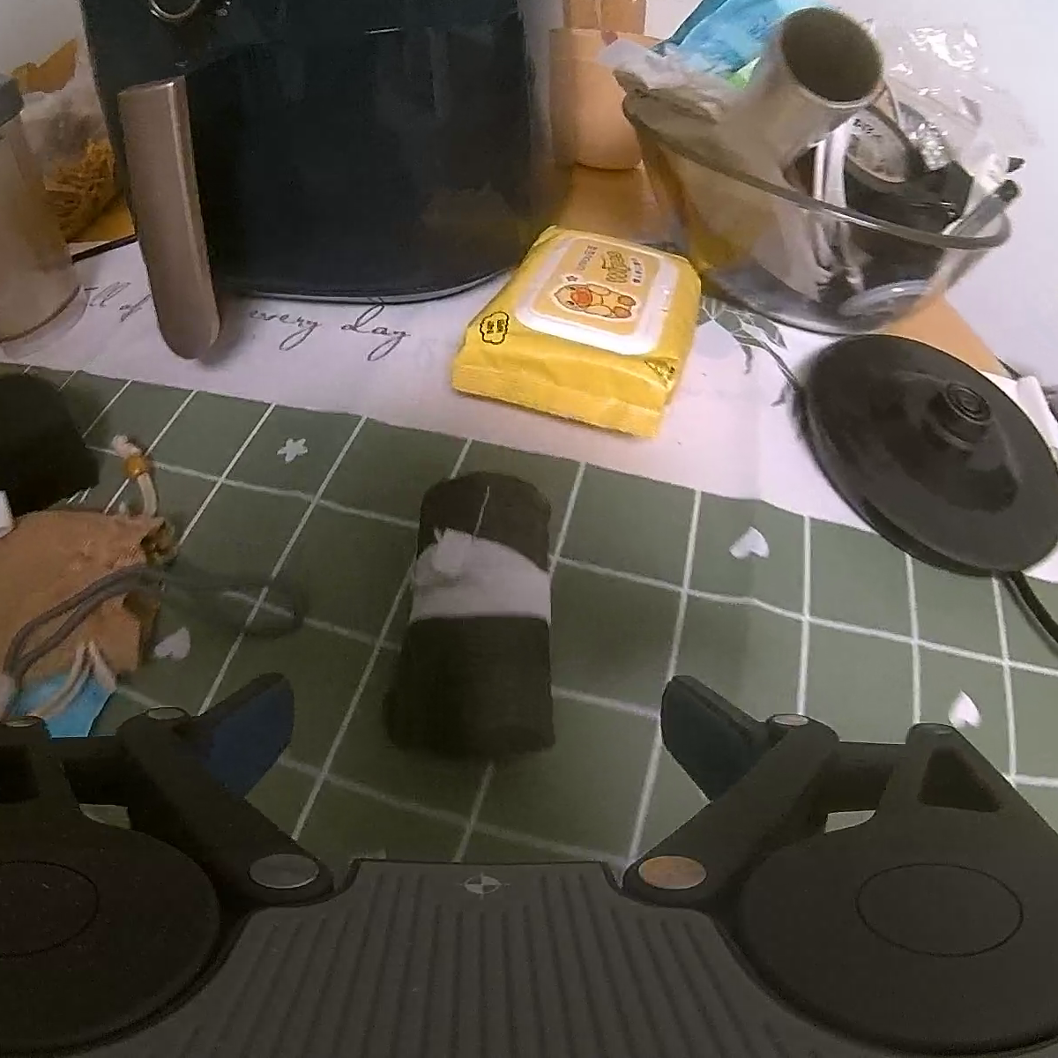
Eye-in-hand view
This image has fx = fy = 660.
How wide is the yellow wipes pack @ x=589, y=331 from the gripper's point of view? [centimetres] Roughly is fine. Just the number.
9

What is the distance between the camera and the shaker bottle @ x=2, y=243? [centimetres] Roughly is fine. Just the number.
28

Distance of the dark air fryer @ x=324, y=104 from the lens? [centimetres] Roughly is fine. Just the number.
24

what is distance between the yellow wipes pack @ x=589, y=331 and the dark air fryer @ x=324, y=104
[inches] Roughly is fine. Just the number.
6

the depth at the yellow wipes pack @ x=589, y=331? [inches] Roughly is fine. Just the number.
10

